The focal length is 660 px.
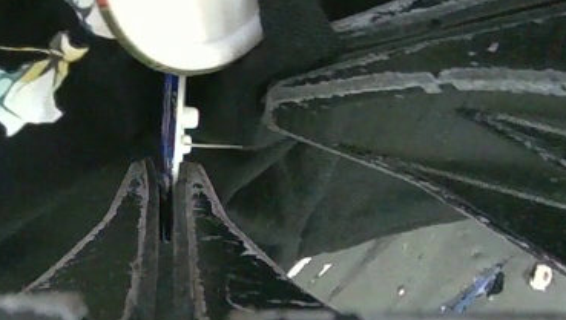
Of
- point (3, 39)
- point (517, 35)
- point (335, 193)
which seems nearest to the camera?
point (517, 35)

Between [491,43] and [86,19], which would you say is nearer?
[491,43]

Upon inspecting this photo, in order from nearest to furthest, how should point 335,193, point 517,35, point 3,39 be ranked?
point 517,35 < point 3,39 < point 335,193

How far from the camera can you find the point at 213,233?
0.340 ft

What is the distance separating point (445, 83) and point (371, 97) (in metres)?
0.01

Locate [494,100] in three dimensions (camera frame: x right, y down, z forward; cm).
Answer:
(2.9, -0.9, 9.8)

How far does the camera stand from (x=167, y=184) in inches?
5.11

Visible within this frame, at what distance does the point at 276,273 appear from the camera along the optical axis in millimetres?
91

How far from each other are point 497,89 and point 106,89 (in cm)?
9.5

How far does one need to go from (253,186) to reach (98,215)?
4.4 centimetres

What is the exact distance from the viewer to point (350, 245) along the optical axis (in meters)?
0.23

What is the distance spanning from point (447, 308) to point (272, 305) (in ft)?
0.63

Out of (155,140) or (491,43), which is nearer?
(491,43)

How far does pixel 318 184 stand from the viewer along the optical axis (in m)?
0.20

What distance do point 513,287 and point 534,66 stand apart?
0.20 m

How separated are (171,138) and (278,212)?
2.87 inches

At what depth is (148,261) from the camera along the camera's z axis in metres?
0.09

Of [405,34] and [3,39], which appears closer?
[405,34]

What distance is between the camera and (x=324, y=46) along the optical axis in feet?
0.36

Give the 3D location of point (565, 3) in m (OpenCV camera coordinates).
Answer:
(0.035, -0.020, 0.088)

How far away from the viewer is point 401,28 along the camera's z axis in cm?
10.4

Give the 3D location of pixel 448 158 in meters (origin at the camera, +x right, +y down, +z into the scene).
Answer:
(0.027, -0.001, 0.115)

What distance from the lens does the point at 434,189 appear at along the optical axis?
11.9 centimetres
